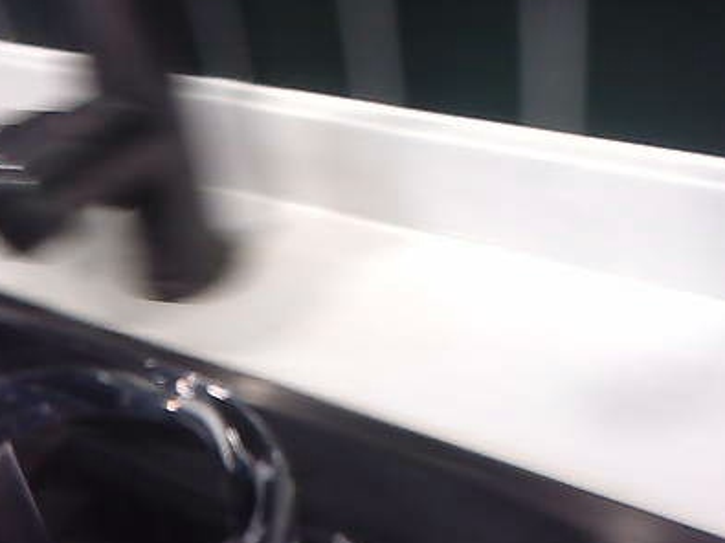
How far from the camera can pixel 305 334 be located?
327mm

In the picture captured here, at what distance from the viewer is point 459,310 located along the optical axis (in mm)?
330

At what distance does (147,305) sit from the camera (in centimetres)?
35.0

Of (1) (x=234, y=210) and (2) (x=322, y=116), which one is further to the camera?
(1) (x=234, y=210)

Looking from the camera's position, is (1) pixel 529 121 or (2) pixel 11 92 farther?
(2) pixel 11 92

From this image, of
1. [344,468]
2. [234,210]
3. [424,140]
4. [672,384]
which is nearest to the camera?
[344,468]

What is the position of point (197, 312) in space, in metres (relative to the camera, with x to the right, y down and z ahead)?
(-0.068, 0.017, 0.344)

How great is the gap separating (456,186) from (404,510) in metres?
0.146

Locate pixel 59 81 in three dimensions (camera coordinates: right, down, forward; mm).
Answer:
(-156, -98, 433)

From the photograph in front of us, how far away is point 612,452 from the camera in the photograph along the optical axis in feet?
0.880

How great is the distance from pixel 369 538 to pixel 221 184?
218 mm

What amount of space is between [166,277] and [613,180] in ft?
0.598

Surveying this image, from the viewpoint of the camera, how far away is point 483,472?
26.0cm

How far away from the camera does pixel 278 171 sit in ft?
1.284

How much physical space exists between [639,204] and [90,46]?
20.6 centimetres

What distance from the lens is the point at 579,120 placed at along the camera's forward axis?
31.8 centimetres

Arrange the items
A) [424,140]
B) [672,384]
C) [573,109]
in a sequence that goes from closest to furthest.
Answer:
1. [672,384]
2. [573,109]
3. [424,140]

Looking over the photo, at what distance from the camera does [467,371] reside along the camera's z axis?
303 mm

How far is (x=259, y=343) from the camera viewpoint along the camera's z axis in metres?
0.325

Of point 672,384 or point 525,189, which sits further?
point 525,189

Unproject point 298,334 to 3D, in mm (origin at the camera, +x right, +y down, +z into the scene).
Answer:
(-25, 25, 328)

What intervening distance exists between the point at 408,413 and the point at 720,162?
144 mm

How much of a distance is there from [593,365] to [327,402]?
0.096 m
